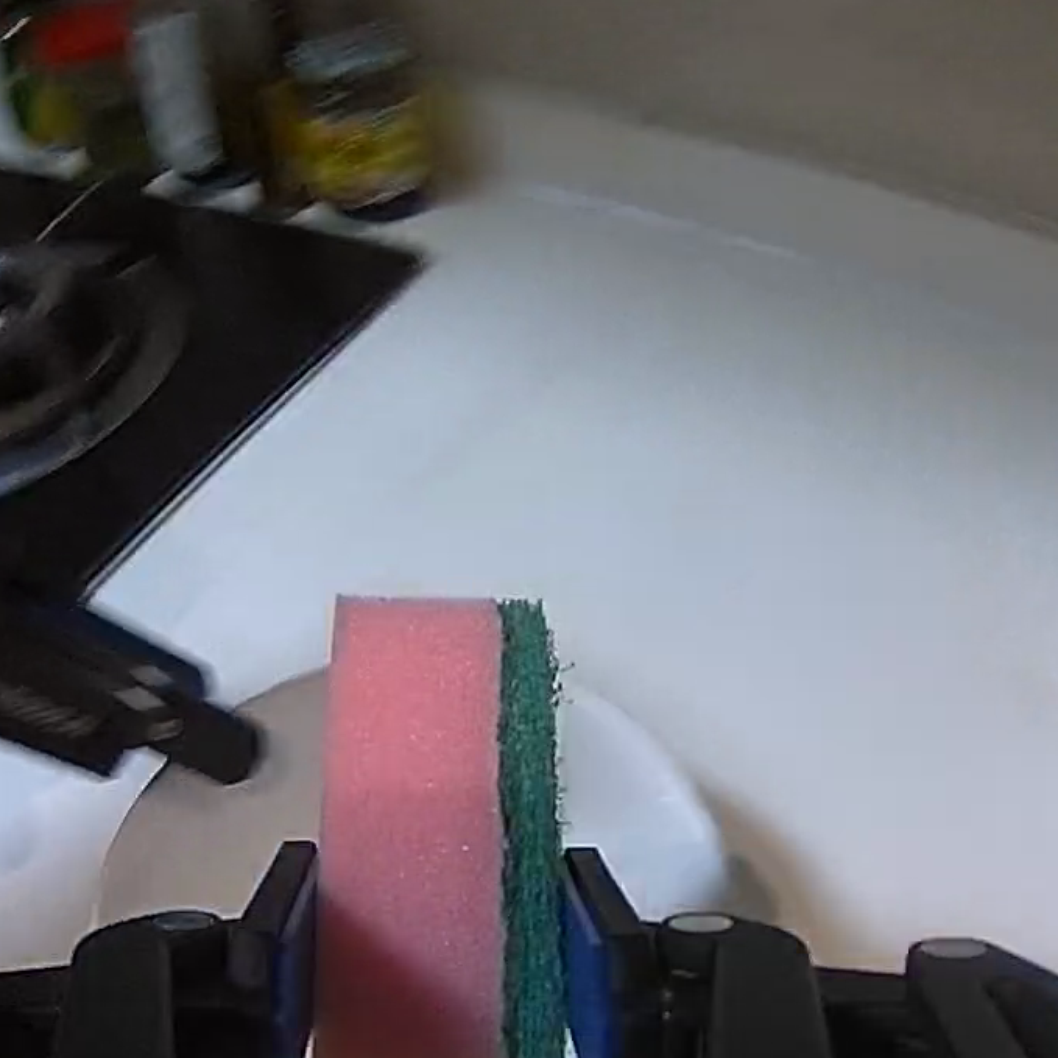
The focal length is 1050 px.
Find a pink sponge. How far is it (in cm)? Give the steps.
Location: (415, 837)
Opposite edges: (320, 871), (500, 871)
Size in the image = 500 - 320 = 180 px
Physical size ~ 2.3 cm
Depth = focal length * physical size / size in the image = 1050 * 2.3 / 180 = 13.4 cm
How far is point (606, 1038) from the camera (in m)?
0.10
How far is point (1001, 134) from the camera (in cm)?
38.7
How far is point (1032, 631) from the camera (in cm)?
34.4
